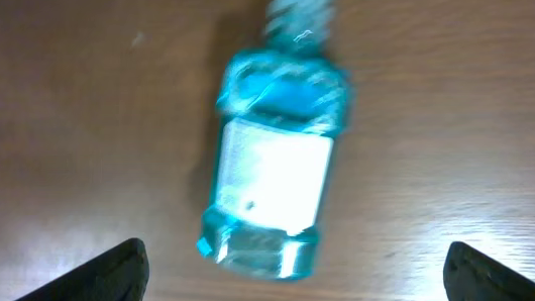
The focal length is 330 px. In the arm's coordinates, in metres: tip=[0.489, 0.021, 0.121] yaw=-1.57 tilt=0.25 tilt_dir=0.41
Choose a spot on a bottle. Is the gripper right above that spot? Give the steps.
Bottle: at (283, 101)
Where the gripper would land: (311, 167)
Gap right in the picture ≈ -0.017 m
Gap up in the picture ≈ 0.037 m
Picture right, in the arm's axes = (cos(yaw), sin(yaw)) = (cos(-1.57), sin(-1.57)) = (0.001, -1.000)
Picture up, in the arm's axes = (-sin(yaw), cos(yaw)) = (1.000, 0.001)
Move = gap right * picture right + gap up * picture up = -0.017 * (0.001, -1.000) + 0.037 * (1.000, 0.001) = (0.037, 0.017) m
Target = tip + move = (0.489, 0.021) + (0.037, 0.017) = (0.526, 0.038) m
Distance to move = sqrt(0.037^2 + 0.017^2) = 0.041 m
Lined up (within 0.02 m)? 0.041 >= 0.02, so no
